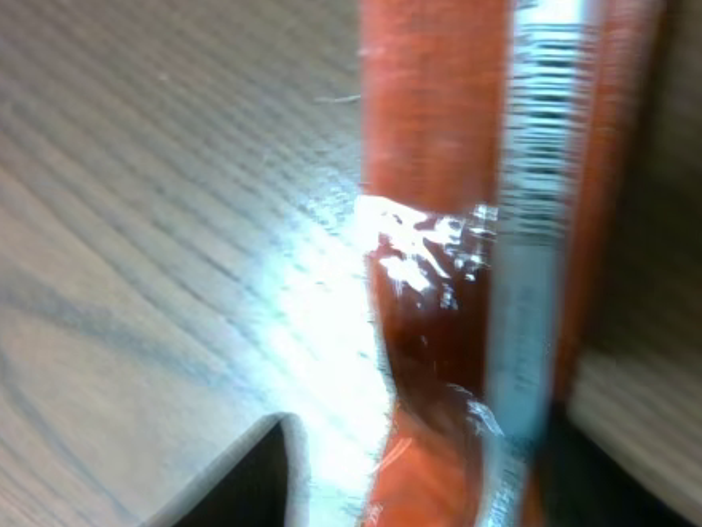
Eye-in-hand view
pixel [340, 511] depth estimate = 14.0 cm
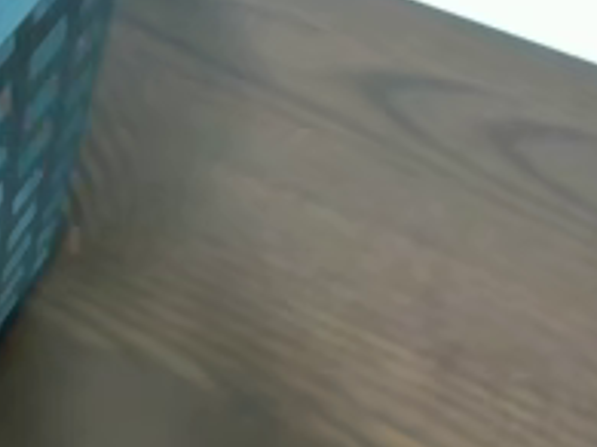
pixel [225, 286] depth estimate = 53.3 cm
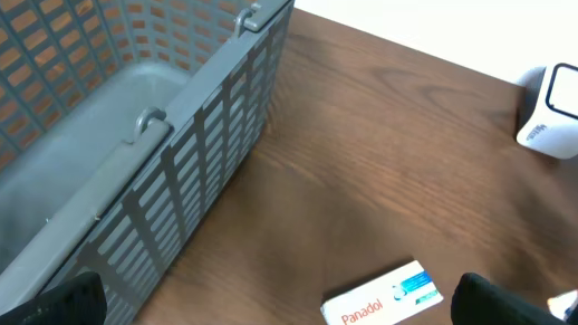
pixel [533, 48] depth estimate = 59.6 cm
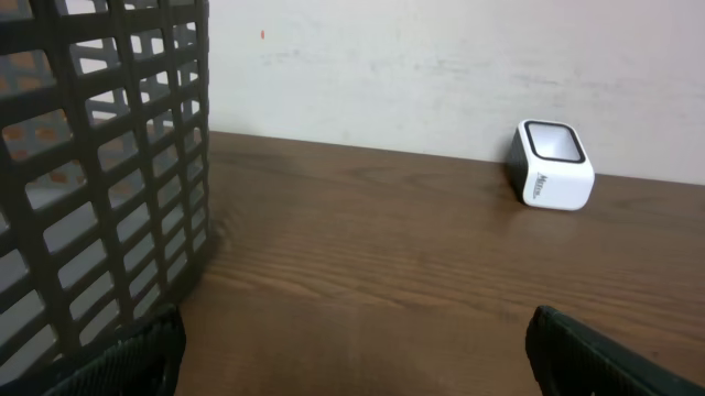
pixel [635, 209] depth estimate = 50.4 cm
